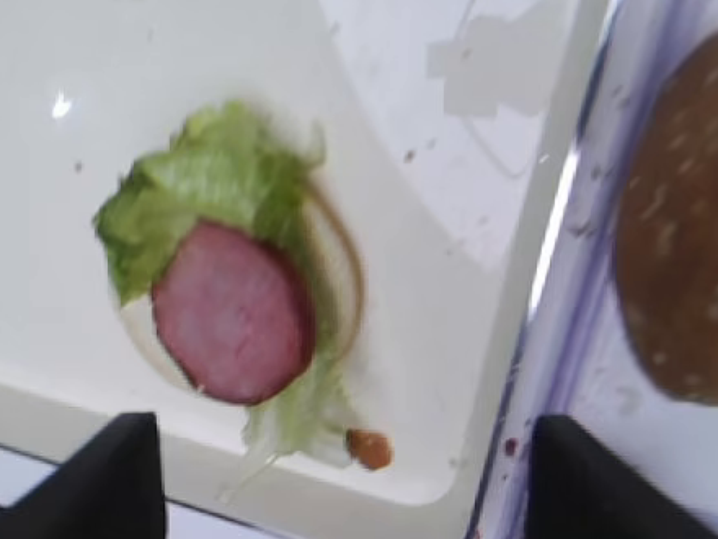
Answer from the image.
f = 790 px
1. What is the separation between the fingertips and the brown crumb @ x=366, y=445?
The straight-line distance between the gripper tips and the brown crumb @ x=366, y=445 is 18 centimeters.
2. What is the separation between the fingertips and the tray @ x=25, y=40?
The straight-line distance between the gripper tips and the tray @ x=25, y=40 is 22 centimeters.
